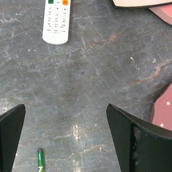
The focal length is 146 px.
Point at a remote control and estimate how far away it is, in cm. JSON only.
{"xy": [56, 22], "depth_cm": 26.1}
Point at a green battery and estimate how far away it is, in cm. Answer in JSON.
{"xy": [40, 167], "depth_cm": 25.5}
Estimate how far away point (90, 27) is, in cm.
28.8
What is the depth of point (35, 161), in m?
0.264
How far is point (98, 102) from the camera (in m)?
0.280
